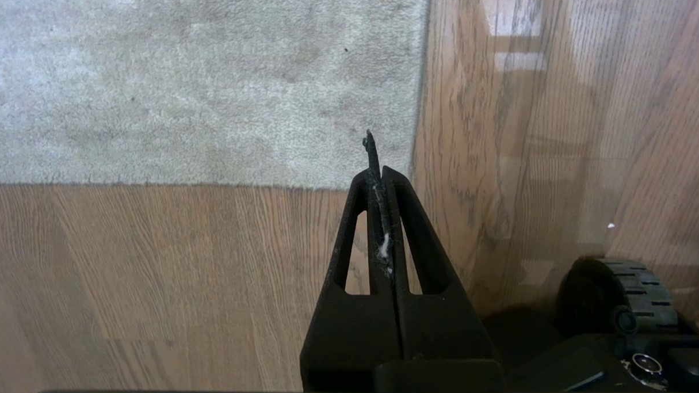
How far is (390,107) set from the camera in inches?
17.11

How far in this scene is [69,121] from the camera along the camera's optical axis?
456mm

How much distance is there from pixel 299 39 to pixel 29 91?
335 millimetres

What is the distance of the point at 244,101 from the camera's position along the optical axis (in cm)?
43.8

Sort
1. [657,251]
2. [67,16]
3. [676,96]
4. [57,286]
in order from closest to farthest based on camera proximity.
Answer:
[67,16] < [676,96] < [657,251] < [57,286]

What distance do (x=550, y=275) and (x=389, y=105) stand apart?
0.353m

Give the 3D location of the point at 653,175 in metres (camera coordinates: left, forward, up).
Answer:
(-0.394, 0.479, 0.027)

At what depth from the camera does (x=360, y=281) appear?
55.3 centimetres

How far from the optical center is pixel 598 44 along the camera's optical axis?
41.6 centimetres

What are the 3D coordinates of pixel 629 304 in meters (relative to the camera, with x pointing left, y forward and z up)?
(-0.319, 0.420, -0.123)

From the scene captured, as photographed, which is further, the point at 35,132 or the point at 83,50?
the point at 35,132

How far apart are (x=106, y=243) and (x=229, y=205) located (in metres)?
0.209

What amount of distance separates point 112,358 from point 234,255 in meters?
0.347

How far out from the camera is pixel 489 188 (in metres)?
0.492

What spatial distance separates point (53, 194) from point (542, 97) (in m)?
0.656

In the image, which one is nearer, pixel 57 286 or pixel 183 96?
pixel 183 96

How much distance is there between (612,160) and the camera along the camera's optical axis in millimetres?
472

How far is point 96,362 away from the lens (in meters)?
0.662

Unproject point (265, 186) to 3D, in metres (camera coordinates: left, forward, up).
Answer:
(0.110, 0.489, 0.013)

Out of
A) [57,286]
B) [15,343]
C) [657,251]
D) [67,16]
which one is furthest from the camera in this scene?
[15,343]

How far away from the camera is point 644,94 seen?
43.8 centimetres

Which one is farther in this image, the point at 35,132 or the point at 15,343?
the point at 15,343

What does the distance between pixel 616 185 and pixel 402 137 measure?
0.294m
